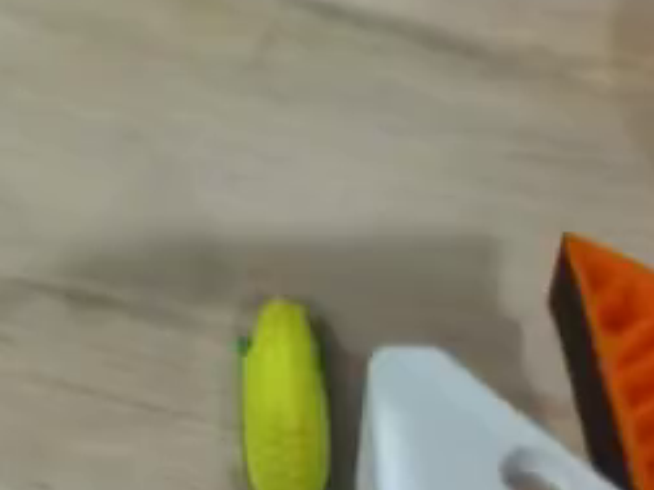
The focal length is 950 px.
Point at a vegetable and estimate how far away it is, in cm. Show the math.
Location: (287, 415)
Endpoints: (240, 424), (331, 422)
Size in pixels = sqrt((331 - 240)^2 + (424 - 422)^2) = 91 px
Real size: about 3.4 cm
Distance = focal length * real size / size in pixels = 950 * 3.4 / 91 = 35.5 cm
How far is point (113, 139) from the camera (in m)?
0.394
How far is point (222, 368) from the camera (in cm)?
37.9
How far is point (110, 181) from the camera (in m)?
0.391
